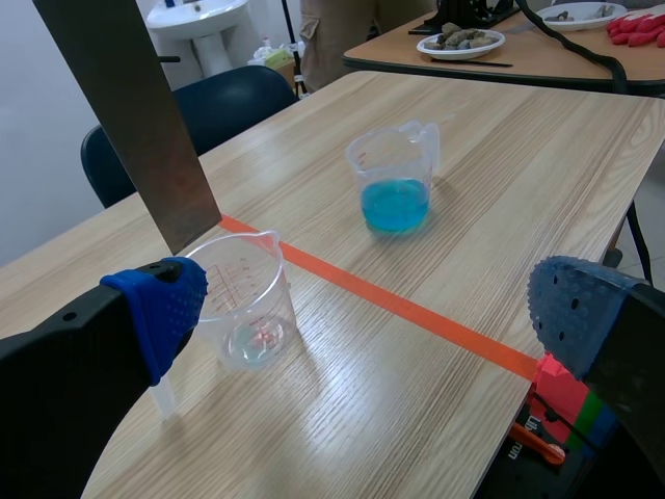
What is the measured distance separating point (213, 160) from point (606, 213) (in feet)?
1.827

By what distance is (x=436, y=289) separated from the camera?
0.381 m

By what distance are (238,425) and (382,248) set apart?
22.4 cm

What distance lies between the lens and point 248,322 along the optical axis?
0.297 meters

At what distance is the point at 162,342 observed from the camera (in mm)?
91

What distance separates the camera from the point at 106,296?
0.259ft

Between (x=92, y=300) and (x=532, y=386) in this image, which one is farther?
(x=532, y=386)

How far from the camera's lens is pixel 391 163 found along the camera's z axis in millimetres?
476

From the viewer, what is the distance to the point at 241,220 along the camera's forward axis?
52.2cm

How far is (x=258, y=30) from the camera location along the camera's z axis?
2.352 meters

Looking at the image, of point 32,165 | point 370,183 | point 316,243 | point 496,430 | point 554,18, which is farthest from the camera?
point 32,165

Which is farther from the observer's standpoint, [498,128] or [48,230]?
[48,230]

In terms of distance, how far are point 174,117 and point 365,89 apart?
25.44 inches

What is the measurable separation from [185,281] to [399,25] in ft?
4.367

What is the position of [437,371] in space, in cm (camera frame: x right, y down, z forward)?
(8.0, 8.8, 31.7)

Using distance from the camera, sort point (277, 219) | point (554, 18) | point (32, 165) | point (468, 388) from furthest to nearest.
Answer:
1. point (32, 165)
2. point (554, 18)
3. point (277, 219)
4. point (468, 388)

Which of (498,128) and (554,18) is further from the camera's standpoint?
(554,18)

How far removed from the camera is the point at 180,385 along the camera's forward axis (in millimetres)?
347

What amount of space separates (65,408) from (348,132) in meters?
0.647

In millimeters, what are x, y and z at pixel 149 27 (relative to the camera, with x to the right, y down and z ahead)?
(-999, -1239, 2167)

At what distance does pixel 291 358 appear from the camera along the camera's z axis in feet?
1.148

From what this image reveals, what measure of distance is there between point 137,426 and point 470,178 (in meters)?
0.443

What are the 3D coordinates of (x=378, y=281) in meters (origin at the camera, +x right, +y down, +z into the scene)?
(0.042, 0.022, 0.401)
